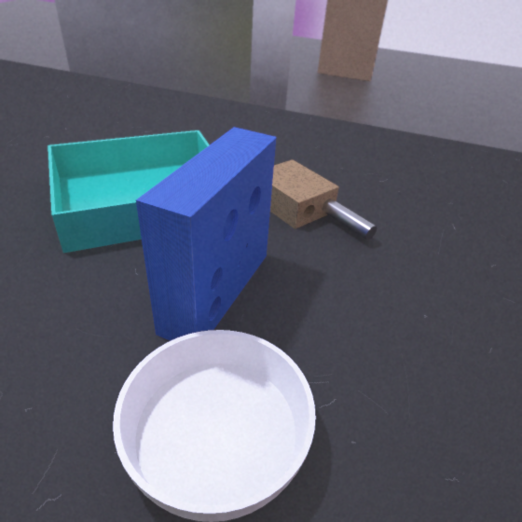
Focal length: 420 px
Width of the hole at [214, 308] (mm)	20
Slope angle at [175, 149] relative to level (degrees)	90
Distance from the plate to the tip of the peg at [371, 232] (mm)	65
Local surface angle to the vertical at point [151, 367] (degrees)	8
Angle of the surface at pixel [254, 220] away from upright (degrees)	0
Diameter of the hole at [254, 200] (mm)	24
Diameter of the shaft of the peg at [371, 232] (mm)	17
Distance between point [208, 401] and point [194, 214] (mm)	131
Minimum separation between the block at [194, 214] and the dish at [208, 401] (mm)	7
